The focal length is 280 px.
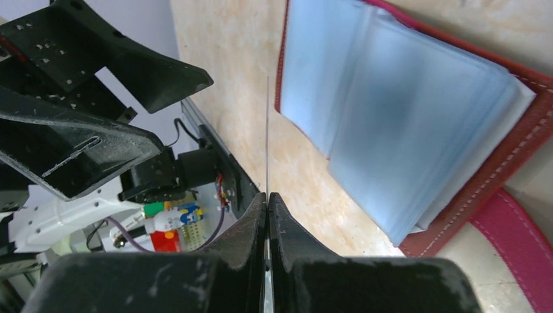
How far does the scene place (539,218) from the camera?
0.319 feet

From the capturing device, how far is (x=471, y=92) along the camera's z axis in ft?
0.316

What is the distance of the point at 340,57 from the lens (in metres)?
0.153

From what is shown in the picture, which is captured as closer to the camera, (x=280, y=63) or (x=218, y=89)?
(x=280, y=63)

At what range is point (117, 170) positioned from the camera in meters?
0.172

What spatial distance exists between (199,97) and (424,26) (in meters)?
0.474

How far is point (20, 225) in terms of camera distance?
0.422 m

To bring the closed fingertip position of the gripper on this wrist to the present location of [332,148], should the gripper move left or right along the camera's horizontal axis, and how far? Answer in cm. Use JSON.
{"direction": "right", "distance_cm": 4.0}

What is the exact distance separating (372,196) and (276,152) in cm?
14.1

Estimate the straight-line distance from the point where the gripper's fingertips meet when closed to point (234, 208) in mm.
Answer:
335

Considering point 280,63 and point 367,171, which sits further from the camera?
point 280,63

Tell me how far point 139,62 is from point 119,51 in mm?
16

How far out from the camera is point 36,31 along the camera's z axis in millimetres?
192

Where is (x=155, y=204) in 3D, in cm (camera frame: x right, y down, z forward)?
(-35.6, 13.5, 82.6)

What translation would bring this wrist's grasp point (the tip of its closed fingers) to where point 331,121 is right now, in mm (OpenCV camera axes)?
(38, -43, 28)

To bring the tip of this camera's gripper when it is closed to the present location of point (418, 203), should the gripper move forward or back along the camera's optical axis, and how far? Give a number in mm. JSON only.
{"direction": "back", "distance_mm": 23}

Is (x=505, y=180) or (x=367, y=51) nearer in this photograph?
(x=505, y=180)

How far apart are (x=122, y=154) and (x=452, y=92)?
17.0 centimetres

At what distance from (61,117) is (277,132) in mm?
168

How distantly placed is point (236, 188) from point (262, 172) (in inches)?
3.93

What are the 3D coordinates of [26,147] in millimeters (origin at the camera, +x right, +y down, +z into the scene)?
(-149, -6, 165)

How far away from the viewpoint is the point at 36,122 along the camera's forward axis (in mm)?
147

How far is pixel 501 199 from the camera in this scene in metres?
0.104

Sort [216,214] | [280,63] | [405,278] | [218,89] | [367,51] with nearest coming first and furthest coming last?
[405,278] → [367,51] → [280,63] → [218,89] → [216,214]

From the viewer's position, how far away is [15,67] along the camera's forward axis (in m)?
0.188

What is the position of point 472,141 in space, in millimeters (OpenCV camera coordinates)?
(70, -6, 99)

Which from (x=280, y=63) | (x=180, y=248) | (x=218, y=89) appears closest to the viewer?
(x=280, y=63)
